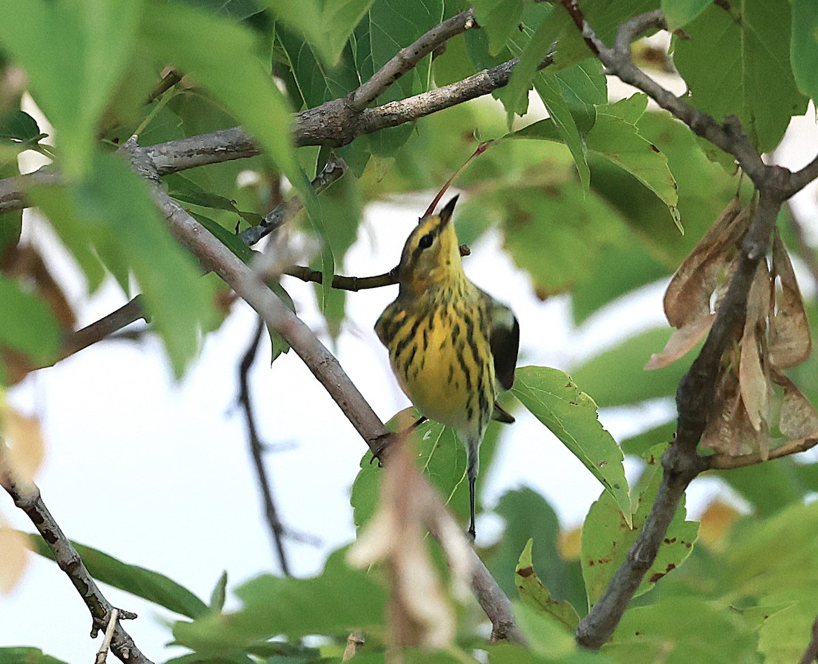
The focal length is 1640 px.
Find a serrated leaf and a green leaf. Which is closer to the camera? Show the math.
Serrated leaf: pixel (290, 611), depth: about 54.1 cm
Green leaf: pixel (135, 249), depth: about 47.1 cm
Comparison: 47.1 < 54.1
Answer: green leaf
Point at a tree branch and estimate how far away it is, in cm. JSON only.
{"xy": [320, 371], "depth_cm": 67.3}
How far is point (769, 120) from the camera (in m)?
0.693
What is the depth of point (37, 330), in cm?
49.2
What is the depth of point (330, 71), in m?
0.755
